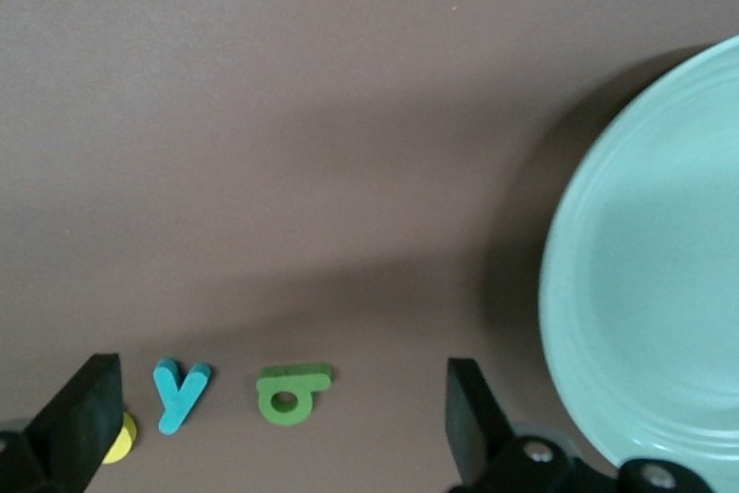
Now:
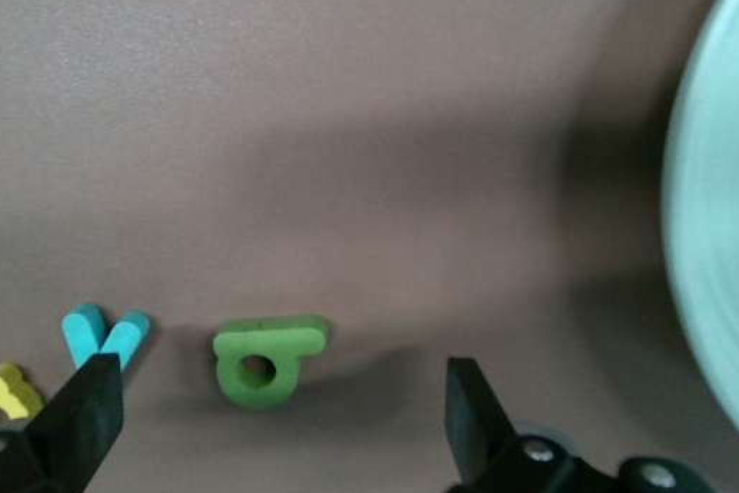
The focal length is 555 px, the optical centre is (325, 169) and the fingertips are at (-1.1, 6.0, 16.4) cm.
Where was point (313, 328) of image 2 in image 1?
[322, 372]
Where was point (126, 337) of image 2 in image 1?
[195, 383]
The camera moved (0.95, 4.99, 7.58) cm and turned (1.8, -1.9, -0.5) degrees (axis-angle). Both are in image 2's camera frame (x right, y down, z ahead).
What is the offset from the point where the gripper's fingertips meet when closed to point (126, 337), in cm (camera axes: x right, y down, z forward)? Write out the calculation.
Match in image 1: (195, 383)
Lens distortion: small
Corrected for the turn = (195, 383) rotated by (-1.8, 1.9, 0.5) degrees = (211, 401)
Shift in x = 211 − 126 = 85 px
Pixels from centre = 211 − 325 = -114 px
Depth = (focal length × move right − pixels from centre × move ahead) ÷ shift = (555 × 0.95 − (-114) × 7.58) ÷ 85 = (527.25 − (-864.12)) ÷ 85 = 1391.37 ÷ 85 = 16.4 cm
Right of the camera = (x − centre x) × depth ÷ focal length = (126 − 325) × 16.4 ÷ 555 = -5.9 cm
Down from the camera = (y − centre y) × depth ÷ focal length = (337 − 169) × 16.4 ÷ 555 = 5.0 cm
From the fingertips = (right, down, depth) − fingertips = (-5.9, 5.0, 16.4) − (-1.1, 6.0, 16.4) = (-4.8, -1.0, 0.0) cm
Would the fingertips close on that exact spot? maybe
